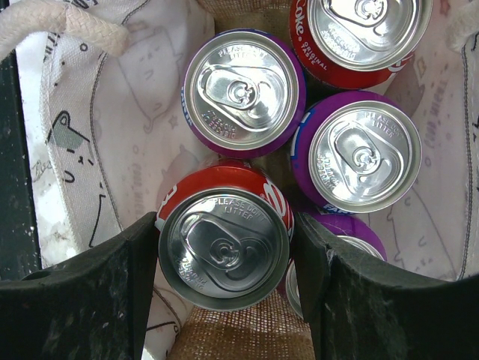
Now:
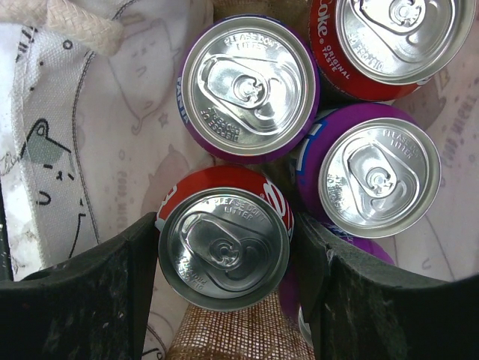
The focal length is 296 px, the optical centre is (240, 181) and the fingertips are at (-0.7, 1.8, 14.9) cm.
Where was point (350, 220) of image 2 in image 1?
[342, 198]
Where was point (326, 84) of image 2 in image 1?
[310, 77]
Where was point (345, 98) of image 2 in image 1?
[330, 90]
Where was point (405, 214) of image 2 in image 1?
[393, 190]
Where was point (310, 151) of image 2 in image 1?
[301, 137]
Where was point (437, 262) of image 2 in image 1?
[431, 239]
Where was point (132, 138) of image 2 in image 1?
[144, 136]
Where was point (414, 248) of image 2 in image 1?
[409, 227]
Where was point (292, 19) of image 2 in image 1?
[284, 27]
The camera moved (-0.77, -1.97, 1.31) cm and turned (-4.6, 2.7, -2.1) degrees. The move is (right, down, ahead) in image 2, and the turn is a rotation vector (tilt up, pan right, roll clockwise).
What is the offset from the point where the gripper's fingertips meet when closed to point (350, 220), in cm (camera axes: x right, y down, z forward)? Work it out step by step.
Same point in image 1: (342, 198)
Lens distortion: small
With the camera's turn undone = (342, 198) rotated by (4.6, -2.7, 2.1) degrees = (326, 178)
Parallax in y = 178 - 220 = -42 px
Pixels from centre = 178 - 181 = -3 px
Depth = (focal length · move down - pixels from centre · move ahead) / parallax = (296 · (-1.97) - (-3) · 1.31) / (-42) = (-583.12 - (-3.93)) / (-42) = -579.19 / (-42) = 13.8 cm
Right of the camera = (x - centre x) · depth / focal length = (350 - 240) · 13.8 / 296 = 5.1 cm
Down from the camera = (y - centre y) · depth / focal length = (220 - 181) · 13.8 / 296 = 1.8 cm
From the fingertips = (right, down, depth) - fingertips = (5.1, 1.8, 13.8) - (-0.7, 1.8, 14.9) = (5.8, 0.0, -1.1) cm
Between the fingers? no
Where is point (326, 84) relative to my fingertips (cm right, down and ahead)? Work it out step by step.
Same point in image 1: (310, 77)
Lens distortion: small
With the camera's turn undone = (310, 77) rotated by (4.6, -2.7, 2.1) degrees = (302, 53)
Parallax in y = 53 - 84 = -31 px
Pixels from centre = 53 - 181 = -128 px
Depth = (focal length · move down - pixels from centre · move ahead) / parallax = (296 · (-1.97) - (-128) · 1.31) / (-31) = (-583.12 - (-167.68)) / (-31) = -415.44 / (-31) = 13.4 cm
Right of the camera = (x - centre x) · depth / focal length = (326 - 240) · 13.4 / 296 = 3.9 cm
Down from the camera = (y - centre y) · depth / focal length = (84 - 181) · 13.4 / 296 = -4.4 cm
From the fingertips = (right, down, depth) - fingertips = (3.9, -4.4, 13.4) - (-0.7, 1.8, 14.9) = (4.6, -6.2, -1.5) cm
Between the fingers? no
